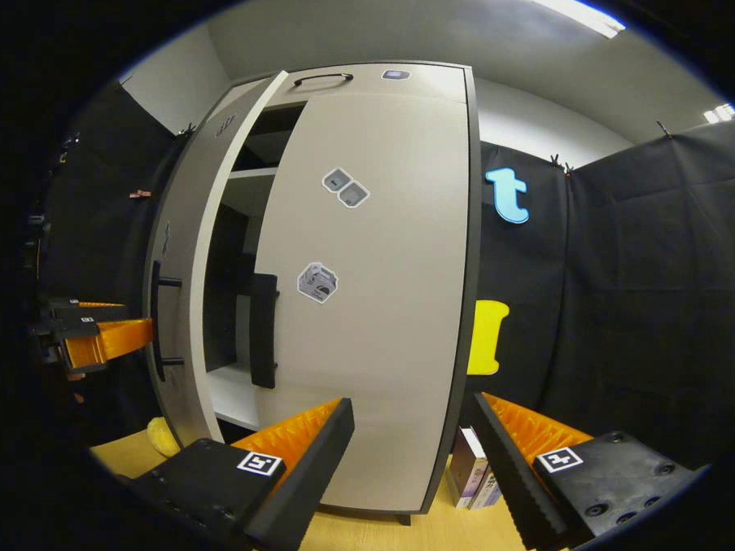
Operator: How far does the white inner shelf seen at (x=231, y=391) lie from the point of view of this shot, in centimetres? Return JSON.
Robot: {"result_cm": 42.3}
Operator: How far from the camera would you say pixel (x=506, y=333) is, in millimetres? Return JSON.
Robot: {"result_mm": 895}
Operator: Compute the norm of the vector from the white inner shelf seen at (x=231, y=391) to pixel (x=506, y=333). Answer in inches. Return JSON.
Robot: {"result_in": 37.6}
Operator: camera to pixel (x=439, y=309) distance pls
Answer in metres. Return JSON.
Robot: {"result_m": 0.276}
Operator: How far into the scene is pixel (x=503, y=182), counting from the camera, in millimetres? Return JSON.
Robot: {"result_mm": 947}
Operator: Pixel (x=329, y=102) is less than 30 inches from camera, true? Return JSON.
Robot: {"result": true}
